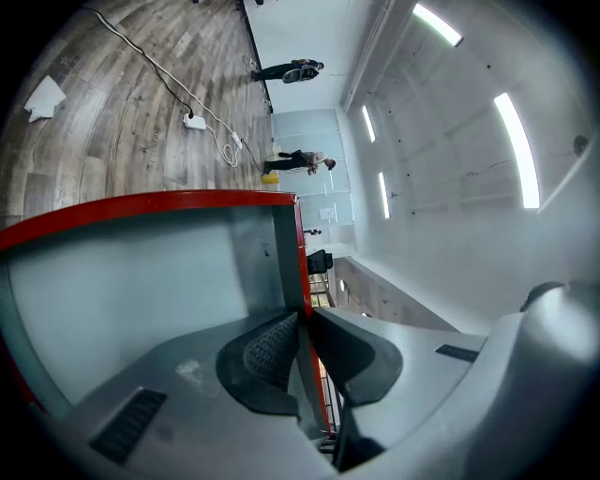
Given the spot at pixel 292,110 and the spot at pixel 385,214, the farther one from the lens is the spot at pixel 292,110.
Taking depth into account, the spot at pixel 395,210 and the spot at pixel 292,110 are 482 centimeters apart.
The spot at pixel 364,183 lies at roughly 438 centimeters from the camera.
Along the camera's viewing axis, the spot at pixel 288,135 is 410 centimeters out.
The estimated distance from the spot at pixel 338,213 to the spot at pixel 385,214 is 151 centimeters.
In camera coordinates, the spot at pixel 395,210 has a depth of 387 centimeters.
